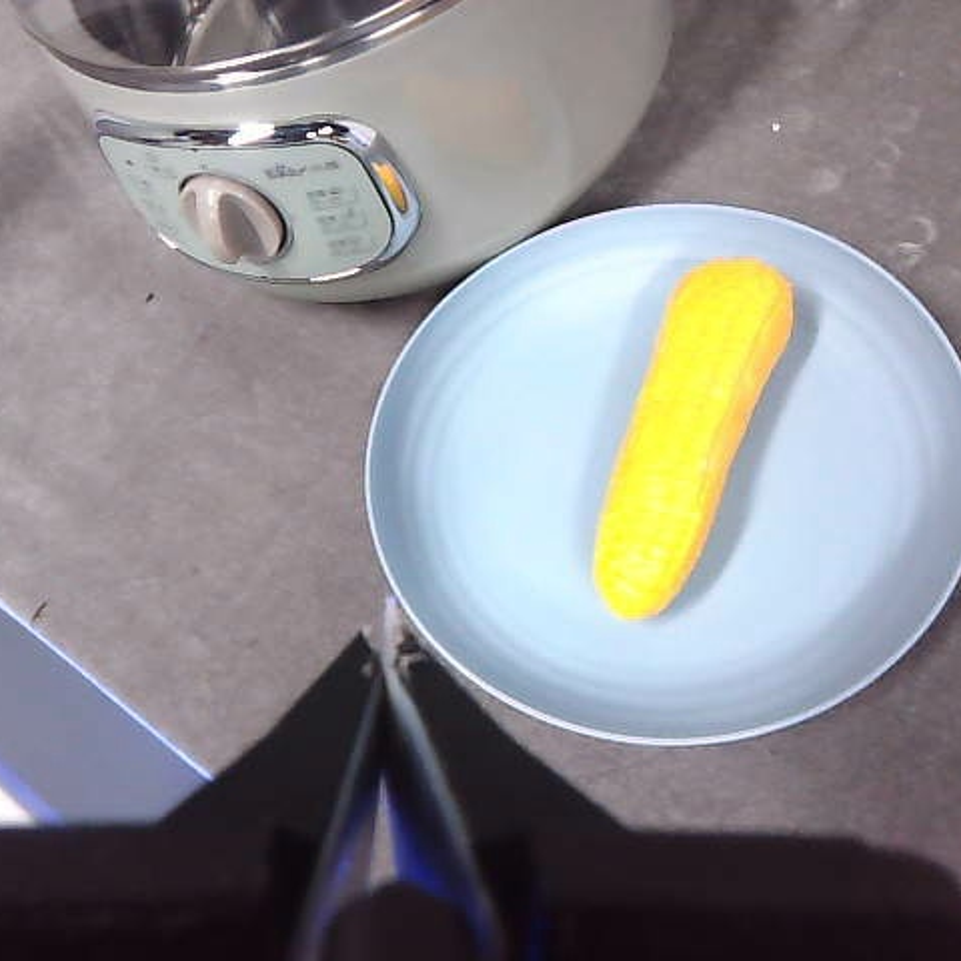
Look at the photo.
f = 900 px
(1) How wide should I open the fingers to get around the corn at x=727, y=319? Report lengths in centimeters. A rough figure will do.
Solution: ~3 centimeters
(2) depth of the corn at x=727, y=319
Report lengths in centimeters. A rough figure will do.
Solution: ~30 centimeters
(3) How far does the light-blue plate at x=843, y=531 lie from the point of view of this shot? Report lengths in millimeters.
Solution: ~297 millimeters
